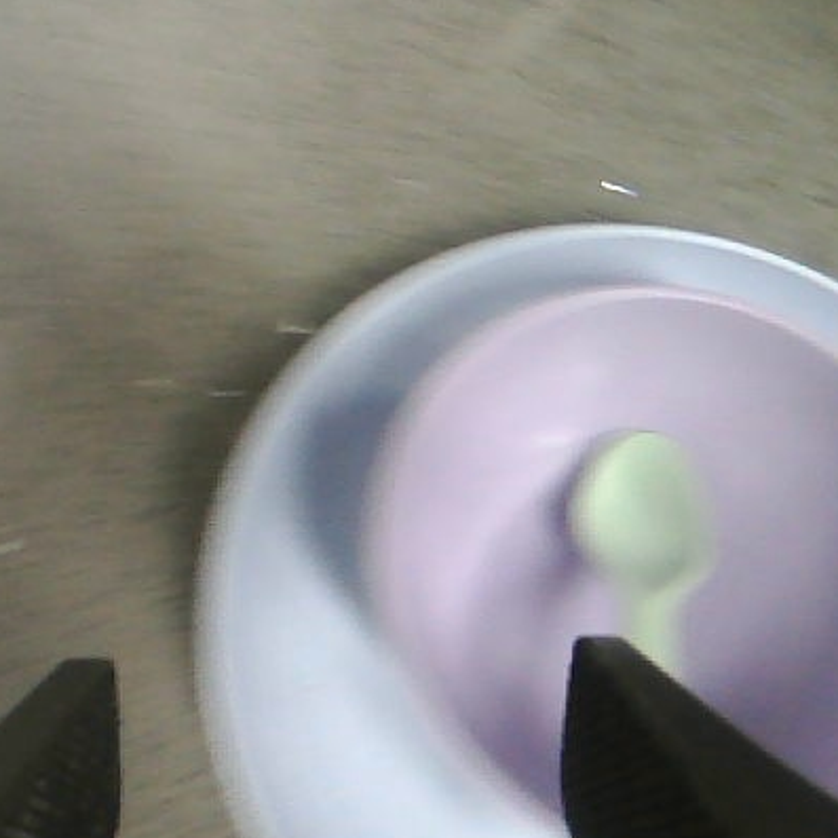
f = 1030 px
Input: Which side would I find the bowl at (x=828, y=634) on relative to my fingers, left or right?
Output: Right.
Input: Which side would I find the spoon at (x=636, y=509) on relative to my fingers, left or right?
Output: Right.
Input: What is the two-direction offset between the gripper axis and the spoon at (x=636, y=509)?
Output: Right: 8.5 centimetres; down: 4.8 centimetres.
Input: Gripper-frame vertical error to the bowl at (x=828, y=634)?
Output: Down: 7.1 centimetres.
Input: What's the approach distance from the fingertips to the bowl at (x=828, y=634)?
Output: 13.0 centimetres.
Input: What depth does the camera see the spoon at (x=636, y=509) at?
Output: 28.5 centimetres.
